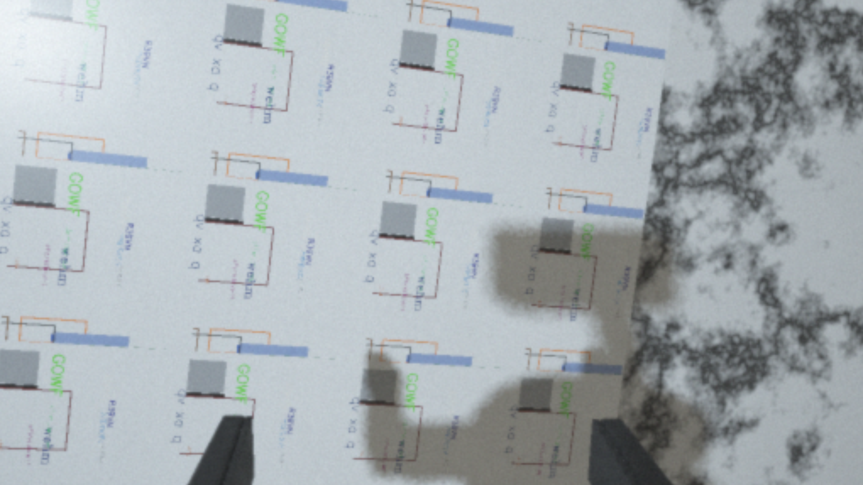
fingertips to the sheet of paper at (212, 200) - left by 6.6 centimetres, up by 2.4 centimetres, forward by 10.2 centimetres
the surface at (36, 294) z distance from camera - 21.4 centimetres
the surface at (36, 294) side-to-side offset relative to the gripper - left by 12.4 centimetres
